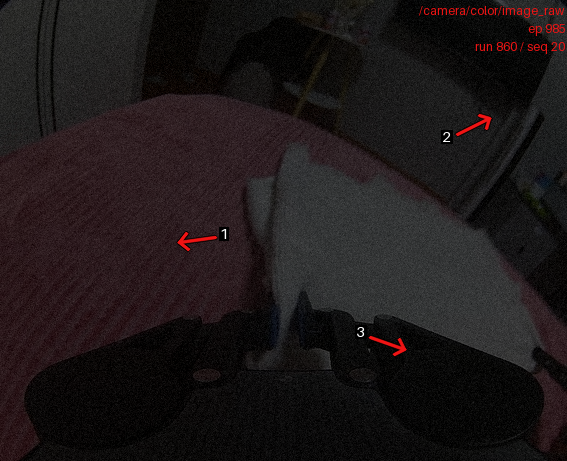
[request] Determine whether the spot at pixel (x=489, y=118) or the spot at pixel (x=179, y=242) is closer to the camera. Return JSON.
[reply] {"value": "spot at pixel (x=179, y=242)"}
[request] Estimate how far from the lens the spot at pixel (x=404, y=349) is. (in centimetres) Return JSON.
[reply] {"value_cm": 7.1}
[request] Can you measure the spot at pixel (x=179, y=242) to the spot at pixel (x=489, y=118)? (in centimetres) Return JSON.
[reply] {"value_cm": 185.2}
